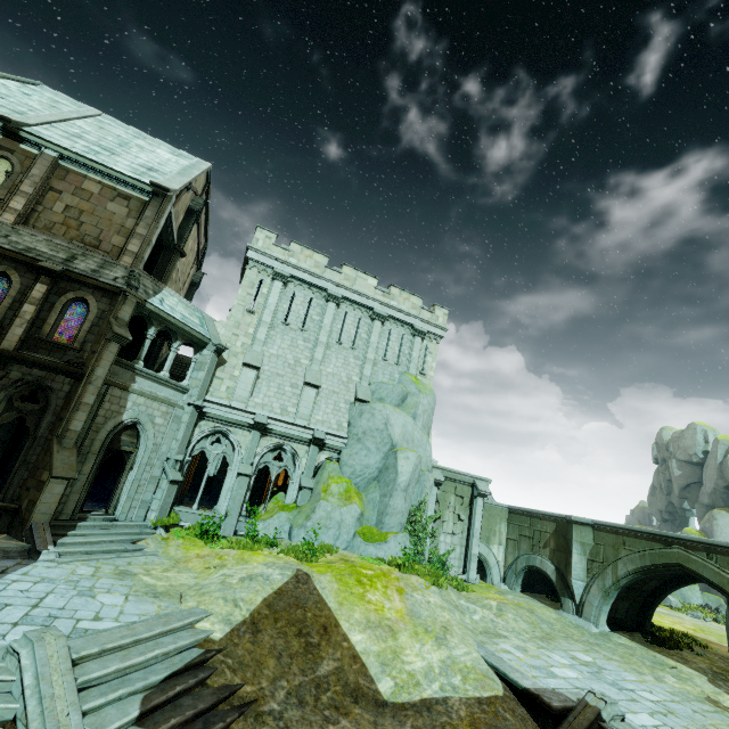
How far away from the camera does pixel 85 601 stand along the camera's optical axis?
29.3ft

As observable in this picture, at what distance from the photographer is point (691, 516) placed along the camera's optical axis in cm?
5319

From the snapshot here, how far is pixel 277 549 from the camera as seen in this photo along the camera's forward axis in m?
15.8

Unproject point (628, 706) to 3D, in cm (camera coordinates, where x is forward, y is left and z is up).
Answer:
(991, -717, -931)

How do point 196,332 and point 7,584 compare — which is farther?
point 196,332

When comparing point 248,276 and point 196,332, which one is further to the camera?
point 248,276

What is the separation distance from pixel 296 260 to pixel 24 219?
12173mm

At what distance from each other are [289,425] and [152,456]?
637 cm

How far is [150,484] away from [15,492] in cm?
469

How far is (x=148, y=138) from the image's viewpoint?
2152cm

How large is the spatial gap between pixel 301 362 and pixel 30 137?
15.2 metres

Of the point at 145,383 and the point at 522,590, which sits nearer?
the point at 145,383

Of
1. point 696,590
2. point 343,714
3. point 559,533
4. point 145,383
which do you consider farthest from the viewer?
point 696,590

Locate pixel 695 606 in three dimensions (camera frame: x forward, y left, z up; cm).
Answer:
(3159, -2868, -2098)

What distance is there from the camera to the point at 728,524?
38.2 m

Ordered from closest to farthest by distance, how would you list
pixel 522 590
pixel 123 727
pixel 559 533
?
pixel 123 727, pixel 559 533, pixel 522 590

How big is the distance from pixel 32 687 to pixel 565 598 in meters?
21.8

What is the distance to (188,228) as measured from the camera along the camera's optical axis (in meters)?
21.4

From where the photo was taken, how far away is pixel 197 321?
1839 cm

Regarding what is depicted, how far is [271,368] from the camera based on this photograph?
20.1 metres

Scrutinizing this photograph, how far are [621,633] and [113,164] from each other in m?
32.6

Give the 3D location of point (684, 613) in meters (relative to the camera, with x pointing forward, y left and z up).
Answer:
(28.47, -24.95, -19.44)

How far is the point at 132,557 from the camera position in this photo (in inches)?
513
